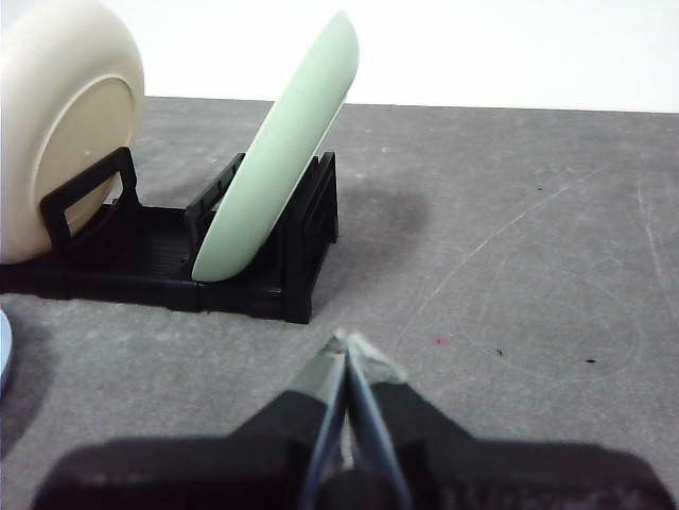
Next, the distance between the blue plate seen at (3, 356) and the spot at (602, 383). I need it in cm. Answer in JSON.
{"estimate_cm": 33.3}
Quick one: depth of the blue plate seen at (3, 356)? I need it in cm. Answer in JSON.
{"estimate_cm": 26.3}
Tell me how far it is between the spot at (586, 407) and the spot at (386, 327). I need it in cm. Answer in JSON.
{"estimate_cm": 12.2}
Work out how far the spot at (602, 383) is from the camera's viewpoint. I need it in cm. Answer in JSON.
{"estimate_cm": 27.2}
